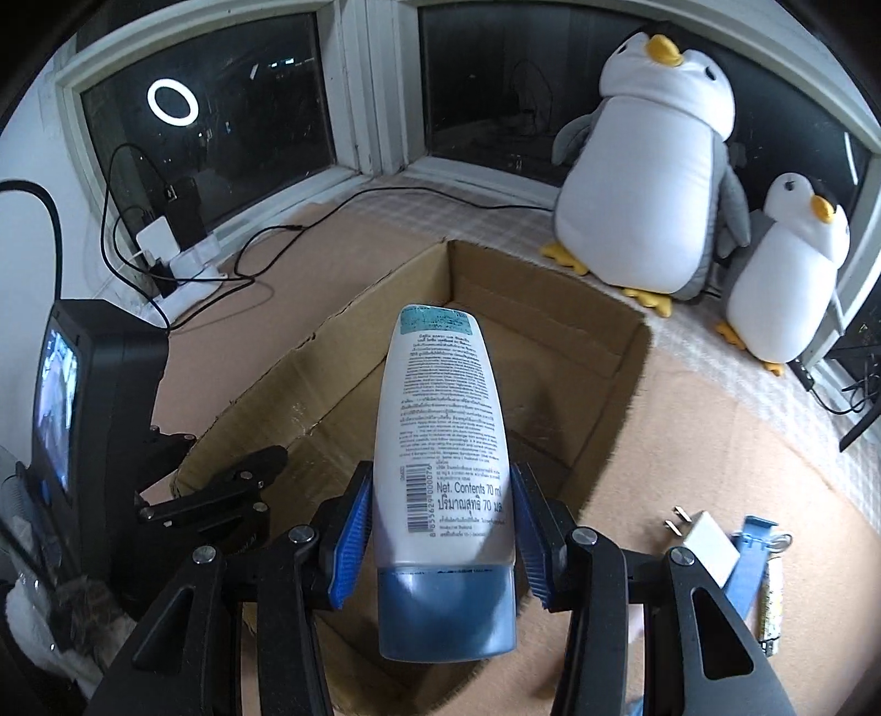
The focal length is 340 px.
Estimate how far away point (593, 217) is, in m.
0.27
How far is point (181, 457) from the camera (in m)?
0.15
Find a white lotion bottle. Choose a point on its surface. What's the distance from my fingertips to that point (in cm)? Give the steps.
Where the fingertips would meet: pixel (444, 476), depth ≈ 12.9 cm
White lotion bottle: pixel (441, 478), depth ≈ 9.7 cm
Ahead = object depth - fingertip depth = 9.7 - 12.9 = -3.2 cm
Right of the fingertips ≈ -0.1 cm
Down from the fingertips ≈ -0.9 cm
Total distance = sqrt(ahead^2 + right^2 + down^2) = sqrt((-3.2)^2 + (-0.1)^2 + (-0.9)^2) = 3.3 cm
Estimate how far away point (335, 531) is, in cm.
7.6
